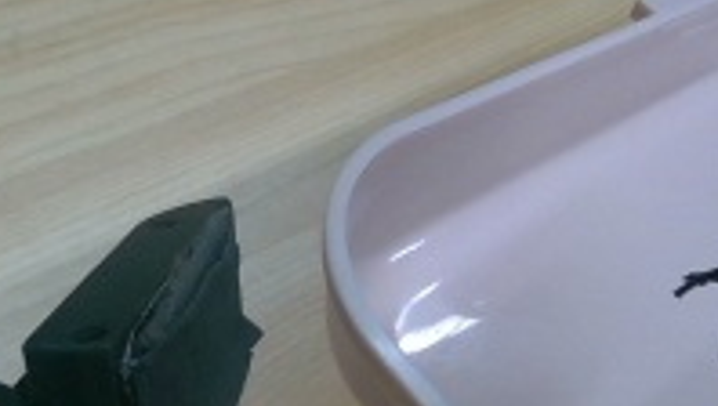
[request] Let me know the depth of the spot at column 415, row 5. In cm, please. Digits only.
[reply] 28.3
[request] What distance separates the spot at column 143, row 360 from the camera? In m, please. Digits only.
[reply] 0.075
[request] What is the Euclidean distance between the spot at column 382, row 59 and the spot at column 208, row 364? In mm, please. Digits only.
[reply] 186
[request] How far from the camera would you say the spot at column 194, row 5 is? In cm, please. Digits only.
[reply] 24.9
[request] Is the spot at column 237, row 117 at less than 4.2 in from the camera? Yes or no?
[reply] No
